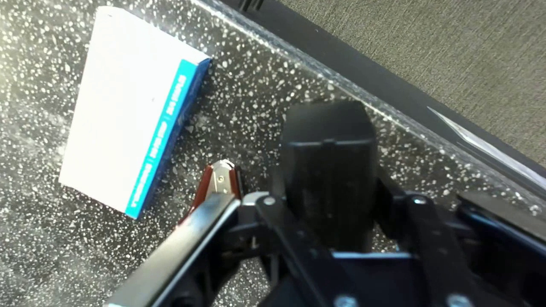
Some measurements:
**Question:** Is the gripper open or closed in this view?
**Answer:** The state of the gripper cannot be determined with certainty, because its dark fingers are blurred and overlap in this view.

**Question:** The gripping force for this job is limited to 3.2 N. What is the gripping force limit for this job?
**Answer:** 3.2 N

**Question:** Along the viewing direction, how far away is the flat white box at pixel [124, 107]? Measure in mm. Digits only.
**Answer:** 173

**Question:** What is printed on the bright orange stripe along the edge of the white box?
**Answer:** The stripe along the edge of the white box is blue, not orange, and its small white lettering is not clearly legible.

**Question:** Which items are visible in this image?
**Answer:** A white-and-blue box, a red-and-silver object, a black gripper and a speckled surface.

